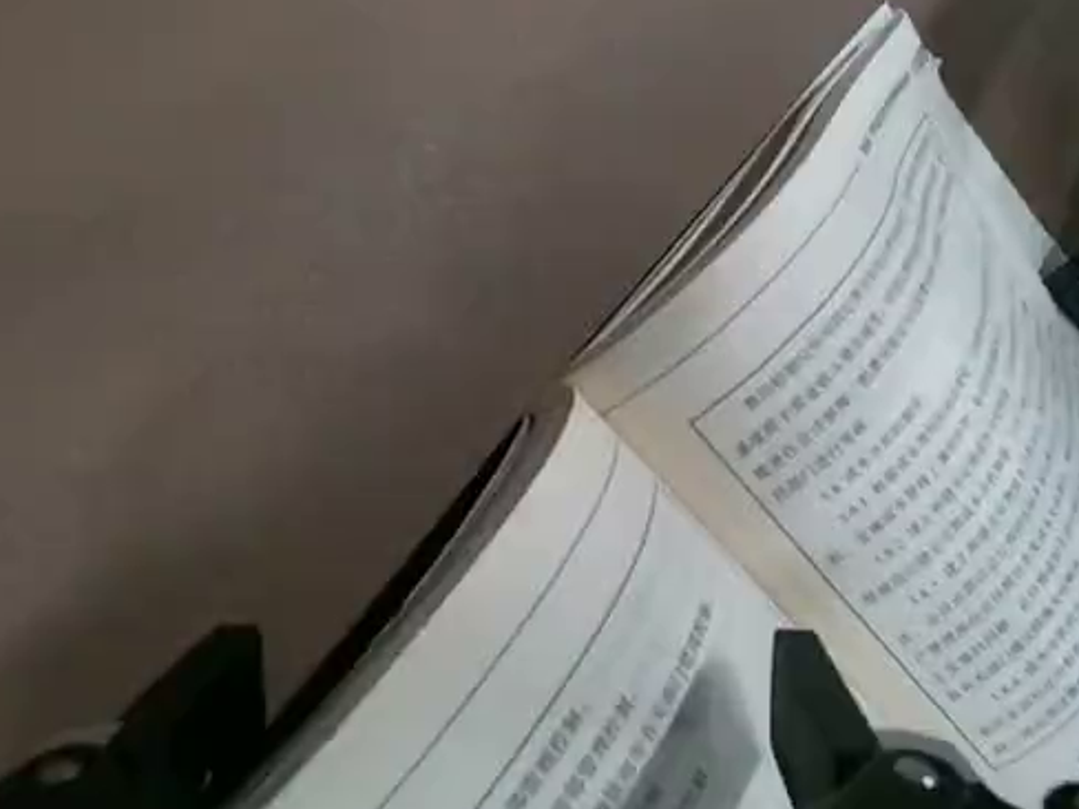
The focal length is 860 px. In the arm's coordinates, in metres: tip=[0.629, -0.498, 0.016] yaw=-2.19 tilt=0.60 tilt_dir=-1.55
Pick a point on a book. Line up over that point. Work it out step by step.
Book: at (920, 394)
Where the gripper would land: (524, 641)
Error right in the picture: about 0.088 m
Error up in the picture: about 0.050 m
Picture right, in the arm's axes = (cos(yaw), sin(yaw)) = (cos(-2.19), sin(-2.19)) = (-0.580, -0.814)
Picture up, in the arm's axes = (-sin(yaw), cos(yaw)) = (0.814, -0.580)
Move = error right * picture right + error up * picture up = 0.088 * (-0.580, -0.814) + 0.050 * (0.814, -0.580) = (-0.010, -0.101) m
New position = tip + move = (0.629, -0.498) + (-0.010, -0.101) = (0.619, -0.599) m
Distance to move = sqrt((-0.010)^2 + (-0.101)^2) = 0.101 m
Lined up already (within 0.02 m)? 0.101 >= 0.02, so no
